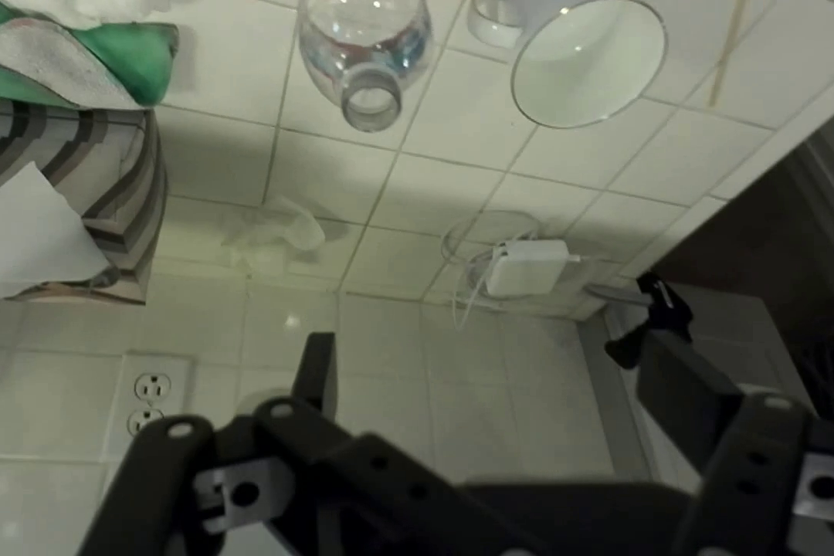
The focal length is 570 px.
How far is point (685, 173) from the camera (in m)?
0.579
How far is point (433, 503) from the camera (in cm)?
8.2
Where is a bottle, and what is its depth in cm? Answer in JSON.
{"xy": [366, 37], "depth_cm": 26.3}
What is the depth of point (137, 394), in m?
0.577
